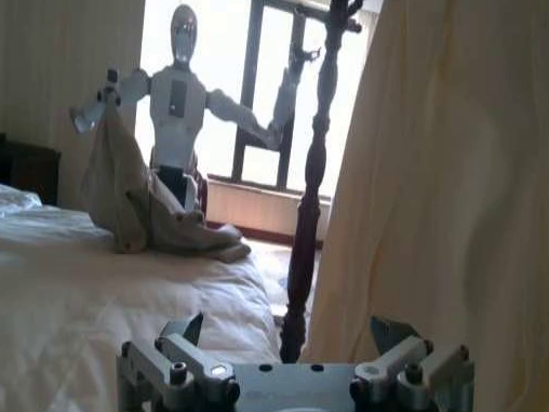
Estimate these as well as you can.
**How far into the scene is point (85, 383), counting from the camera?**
61.9 cm.

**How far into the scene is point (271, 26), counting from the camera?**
466.0 cm.

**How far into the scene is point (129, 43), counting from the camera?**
330.4 cm.

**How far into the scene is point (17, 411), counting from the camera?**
54.4 cm.

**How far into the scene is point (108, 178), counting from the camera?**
133.8 cm.

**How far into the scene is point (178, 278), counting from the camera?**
112.8 cm.

